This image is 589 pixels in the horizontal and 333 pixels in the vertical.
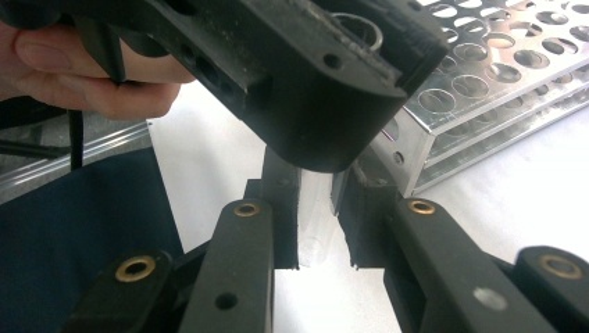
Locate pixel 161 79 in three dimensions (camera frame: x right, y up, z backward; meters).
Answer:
(-0.056, 0.037, -0.127)

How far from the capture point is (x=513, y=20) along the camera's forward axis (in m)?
0.200

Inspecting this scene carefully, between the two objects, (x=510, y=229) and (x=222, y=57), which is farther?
(x=510, y=229)

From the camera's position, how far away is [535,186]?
0.205 metres

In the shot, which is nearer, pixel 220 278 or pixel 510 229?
pixel 220 278

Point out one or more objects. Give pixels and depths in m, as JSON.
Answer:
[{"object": "tube", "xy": [316, 231], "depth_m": 0.103}]

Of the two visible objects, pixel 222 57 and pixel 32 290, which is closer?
pixel 222 57

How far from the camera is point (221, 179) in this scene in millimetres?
233

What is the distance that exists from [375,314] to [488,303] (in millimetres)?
134

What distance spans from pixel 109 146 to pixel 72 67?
4.111 ft

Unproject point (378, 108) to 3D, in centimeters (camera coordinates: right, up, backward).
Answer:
(1.8, 1.2, -6.4)

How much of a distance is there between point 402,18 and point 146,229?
253 mm

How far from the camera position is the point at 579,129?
0.758 ft

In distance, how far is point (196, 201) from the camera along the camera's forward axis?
223mm

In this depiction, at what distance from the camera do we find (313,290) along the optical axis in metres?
0.178

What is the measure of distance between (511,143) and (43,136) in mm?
1509

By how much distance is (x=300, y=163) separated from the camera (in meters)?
0.077

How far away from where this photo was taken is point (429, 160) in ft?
0.580
